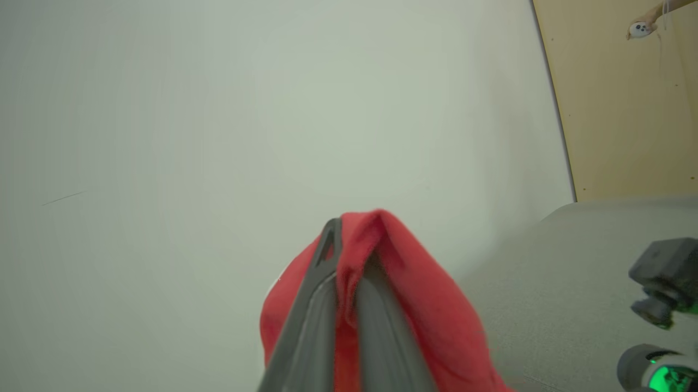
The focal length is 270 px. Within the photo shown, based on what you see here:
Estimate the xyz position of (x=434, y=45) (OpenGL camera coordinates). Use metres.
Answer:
(0.331, 0.553, -1.003)

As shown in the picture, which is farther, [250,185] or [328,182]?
[328,182]

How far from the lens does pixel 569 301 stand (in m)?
0.50

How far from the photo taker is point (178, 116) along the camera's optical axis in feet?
2.03

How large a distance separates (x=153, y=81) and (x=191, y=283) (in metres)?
0.48

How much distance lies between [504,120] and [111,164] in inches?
54.66

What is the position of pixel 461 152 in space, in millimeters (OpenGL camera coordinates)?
(444, 147, -1044)

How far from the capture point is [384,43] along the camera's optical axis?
89.6cm

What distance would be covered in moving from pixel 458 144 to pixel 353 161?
477 mm

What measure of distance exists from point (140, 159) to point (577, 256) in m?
1.06

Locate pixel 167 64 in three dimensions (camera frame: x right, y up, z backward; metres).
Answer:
(-0.425, 0.298, -0.613)

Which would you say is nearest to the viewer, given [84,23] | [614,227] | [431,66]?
[84,23]

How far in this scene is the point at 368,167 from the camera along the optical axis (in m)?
0.85

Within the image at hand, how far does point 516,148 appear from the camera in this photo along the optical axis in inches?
47.60

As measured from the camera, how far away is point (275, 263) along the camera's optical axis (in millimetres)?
697

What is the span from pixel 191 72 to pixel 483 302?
0.87 meters

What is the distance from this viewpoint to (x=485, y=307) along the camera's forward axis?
0.57 metres

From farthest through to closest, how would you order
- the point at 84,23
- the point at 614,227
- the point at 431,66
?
1. the point at 431,66
2. the point at 614,227
3. the point at 84,23

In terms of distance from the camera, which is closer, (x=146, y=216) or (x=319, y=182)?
(x=146, y=216)

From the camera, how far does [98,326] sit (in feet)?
1.69

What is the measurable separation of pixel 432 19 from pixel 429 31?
0.139 ft

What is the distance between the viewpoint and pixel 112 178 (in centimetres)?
55.1

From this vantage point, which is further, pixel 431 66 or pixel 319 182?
pixel 431 66
